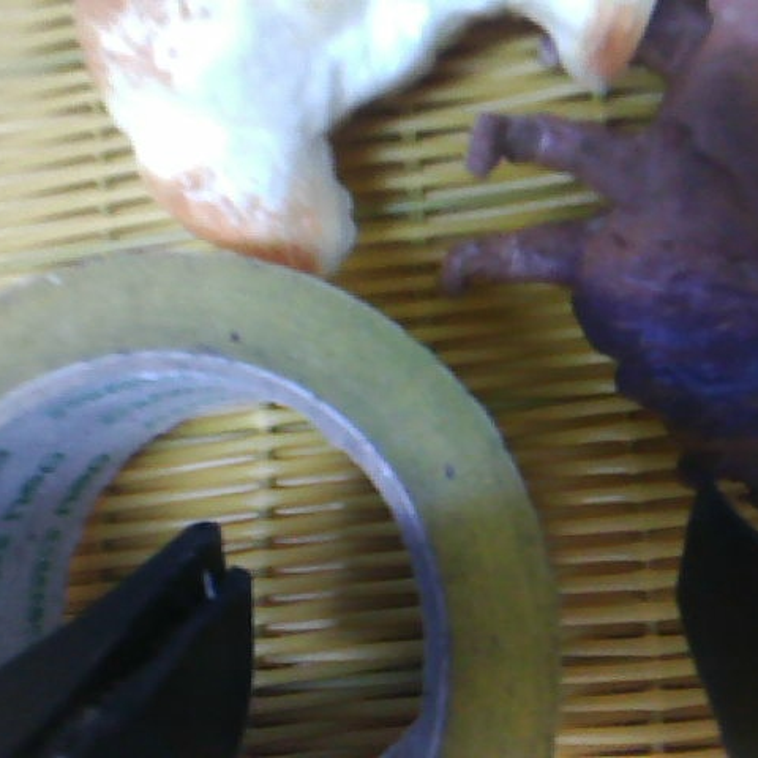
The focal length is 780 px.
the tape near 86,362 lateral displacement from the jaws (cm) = left 5.4
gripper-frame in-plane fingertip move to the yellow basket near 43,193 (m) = left 0.090; up 0.045
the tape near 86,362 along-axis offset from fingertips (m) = 0.007
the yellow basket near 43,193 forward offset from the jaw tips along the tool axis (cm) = 7.3
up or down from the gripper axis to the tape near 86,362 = up
